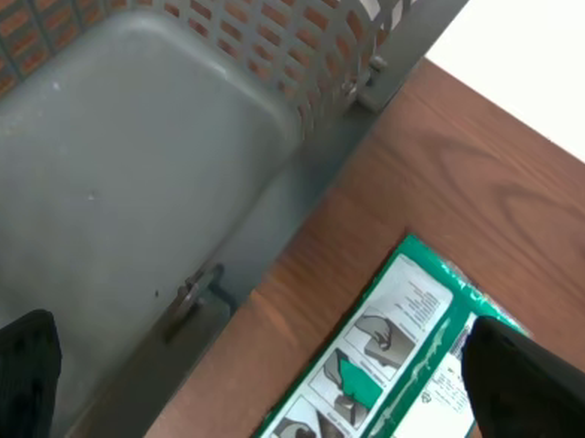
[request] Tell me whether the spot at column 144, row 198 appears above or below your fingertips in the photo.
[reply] above
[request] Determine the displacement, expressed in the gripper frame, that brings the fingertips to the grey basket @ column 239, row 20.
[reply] 24 mm left, 2 mm up, 380 mm forward
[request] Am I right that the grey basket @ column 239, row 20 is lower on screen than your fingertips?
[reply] no
